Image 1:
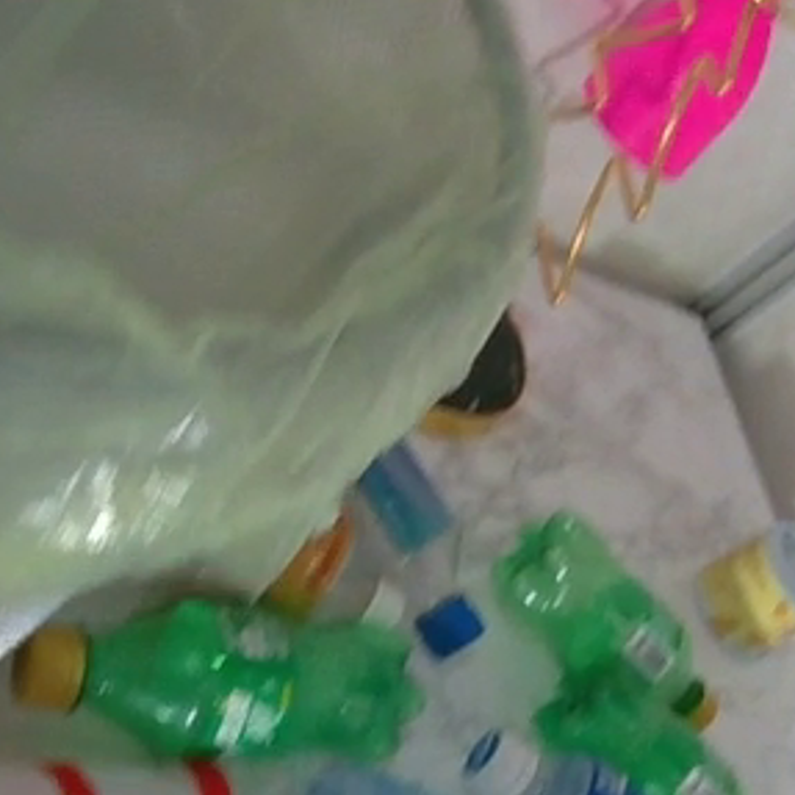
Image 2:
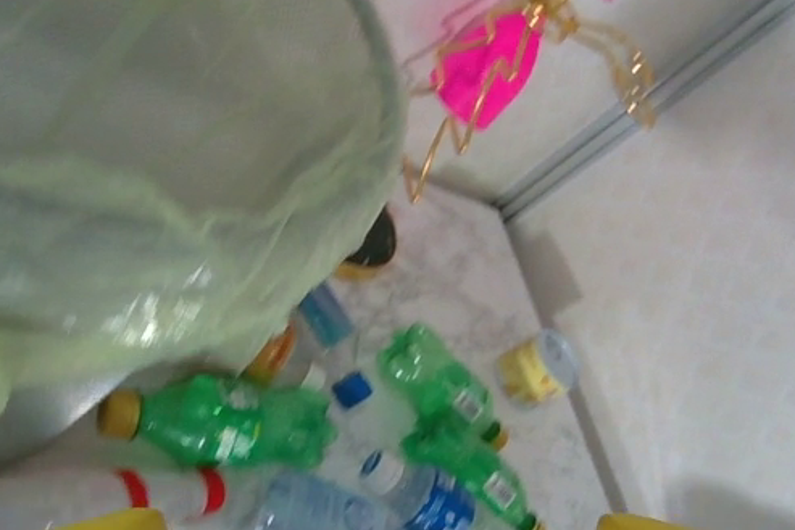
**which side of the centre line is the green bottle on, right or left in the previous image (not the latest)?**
Left.

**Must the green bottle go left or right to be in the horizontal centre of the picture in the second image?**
Right.

